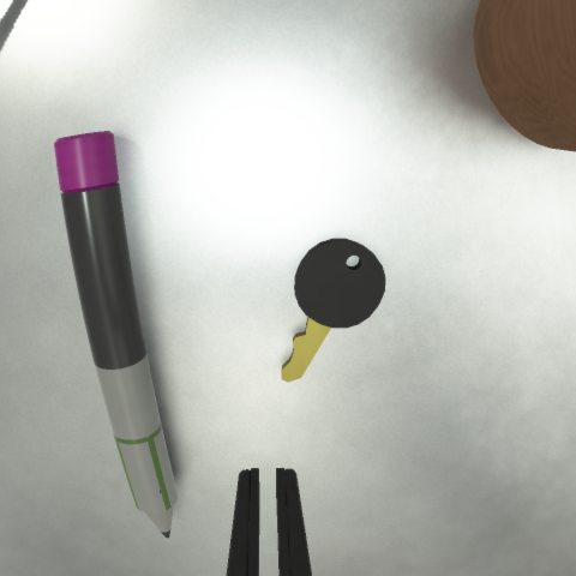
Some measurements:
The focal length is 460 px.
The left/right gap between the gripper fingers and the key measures 0.018 m to the right.
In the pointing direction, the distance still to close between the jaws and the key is 0.044 m.
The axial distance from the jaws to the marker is 0.035 m.
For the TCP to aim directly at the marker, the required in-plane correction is 0.040 m to the left and 0.022 m up.
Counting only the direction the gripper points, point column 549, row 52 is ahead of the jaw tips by 0.009 m.
